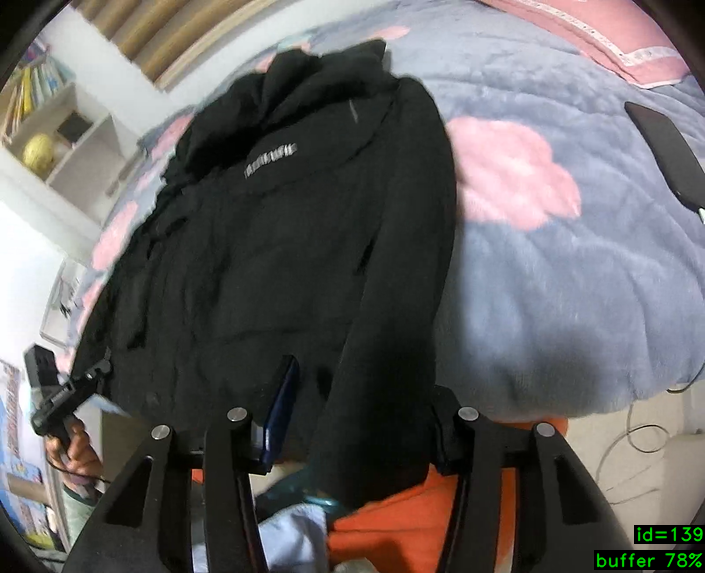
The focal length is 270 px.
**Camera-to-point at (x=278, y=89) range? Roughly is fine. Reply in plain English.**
The camera is 279 mm from the point at (x=278, y=89).

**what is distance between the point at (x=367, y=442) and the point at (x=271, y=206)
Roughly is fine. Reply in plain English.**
approx 184 mm

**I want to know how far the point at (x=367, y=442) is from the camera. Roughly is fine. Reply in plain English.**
Looks like 78 mm.

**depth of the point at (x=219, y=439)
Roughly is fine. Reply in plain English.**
Roughly 61 mm.

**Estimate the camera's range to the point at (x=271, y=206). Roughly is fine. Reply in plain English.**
I'd estimate 202 mm.

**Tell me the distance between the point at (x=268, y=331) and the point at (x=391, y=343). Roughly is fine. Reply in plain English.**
Approximately 87 mm.

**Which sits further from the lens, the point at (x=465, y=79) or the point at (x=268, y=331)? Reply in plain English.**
The point at (x=465, y=79) is further.

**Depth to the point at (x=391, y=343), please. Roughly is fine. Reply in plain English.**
Somewhere near 96 mm.

